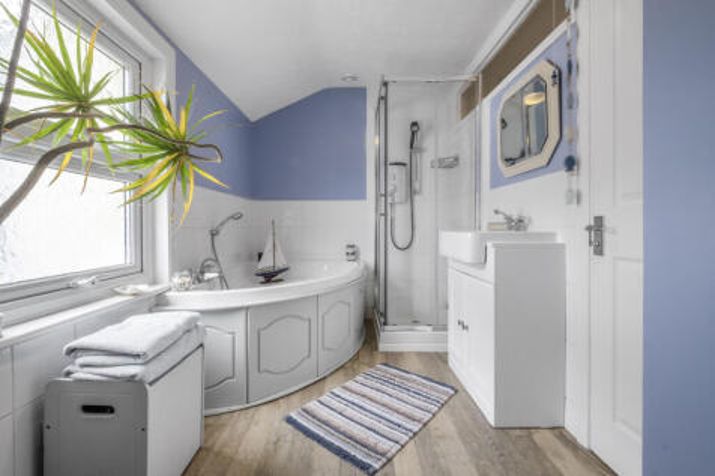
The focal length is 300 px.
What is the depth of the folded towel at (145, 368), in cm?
110.3
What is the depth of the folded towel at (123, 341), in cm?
109.9
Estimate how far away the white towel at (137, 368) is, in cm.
110.3
